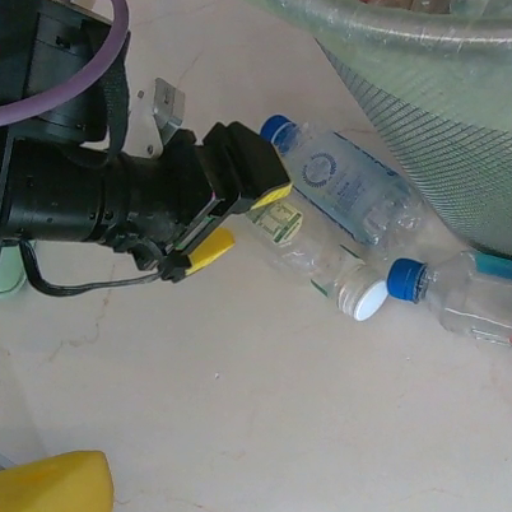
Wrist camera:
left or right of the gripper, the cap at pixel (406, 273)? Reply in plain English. Right, as far as I can tell.
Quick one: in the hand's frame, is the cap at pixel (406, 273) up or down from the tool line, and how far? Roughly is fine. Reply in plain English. Go 0.07 m down.
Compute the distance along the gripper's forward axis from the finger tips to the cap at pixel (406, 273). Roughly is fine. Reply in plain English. Something like 0.26 m.
